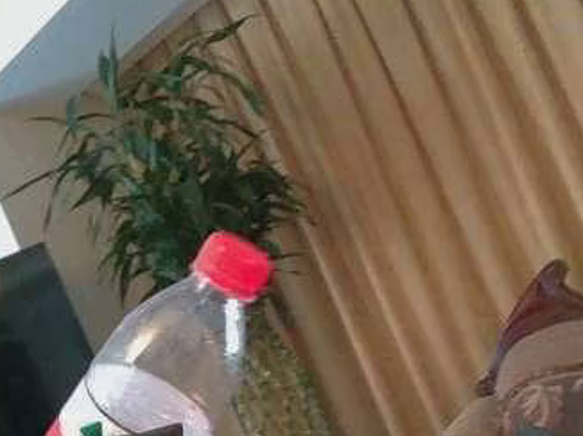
Which one is more distant from the lens: point (122, 230) or point (341, 158)?
Answer:
point (341, 158)
Which one is more distant from the lens: point (327, 298) or point (504, 386)?
Answer:
point (327, 298)
Estimate the distance between the camera and point (469, 117). (in m) Just the number.
Answer:
2.46
Estimate, in the real 3D scene, the distance from point (341, 158) to point (194, 110). (in m) Just the number.
Answer:
0.66
Compute the depth of point (465, 176) in camera coordinates. (in m) Just the number.
Answer:
2.51
I'd like the distance from the camera to point (194, 110). (in m) Just the number.
Answer:
2.42
Distance from point (465, 176) to point (469, 117), in m? Just the number.
Answer:
0.21
